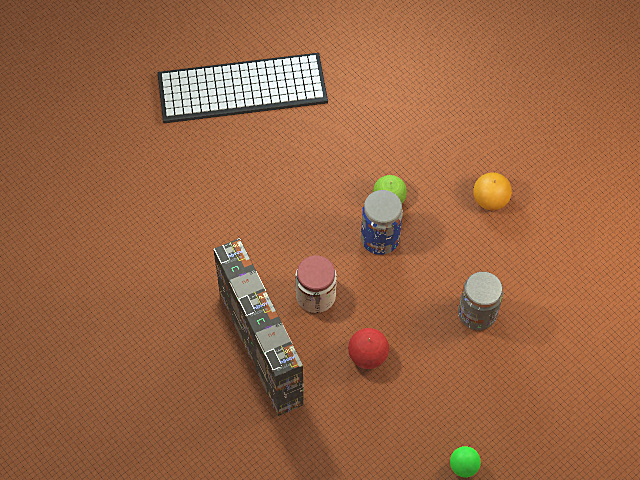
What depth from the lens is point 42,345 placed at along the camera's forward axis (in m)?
2.57

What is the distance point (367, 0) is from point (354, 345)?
0.89m

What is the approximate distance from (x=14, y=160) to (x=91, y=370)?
1.705ft

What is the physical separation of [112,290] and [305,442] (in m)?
0.50

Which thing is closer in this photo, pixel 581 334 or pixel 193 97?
pixel 581 334

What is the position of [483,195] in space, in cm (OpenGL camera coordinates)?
(33.3, 9.1, -266.8)

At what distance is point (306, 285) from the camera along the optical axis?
2.52m

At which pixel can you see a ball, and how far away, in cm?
[465, 461], 240.2 cm

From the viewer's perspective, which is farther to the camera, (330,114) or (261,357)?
(330,114)

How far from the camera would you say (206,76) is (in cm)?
285.5

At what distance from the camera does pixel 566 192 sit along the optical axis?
2.74 meters

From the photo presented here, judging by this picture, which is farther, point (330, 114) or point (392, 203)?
point (330, 114)

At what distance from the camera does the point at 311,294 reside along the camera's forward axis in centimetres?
252.8

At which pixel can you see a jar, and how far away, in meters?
[381,222], 2.550 meters

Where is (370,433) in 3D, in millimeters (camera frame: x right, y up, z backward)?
(96, -367, -2485)

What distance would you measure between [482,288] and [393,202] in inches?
9.61

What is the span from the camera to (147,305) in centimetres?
261.0

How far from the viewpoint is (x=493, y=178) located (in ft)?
8.77

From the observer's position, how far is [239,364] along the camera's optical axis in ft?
8.37
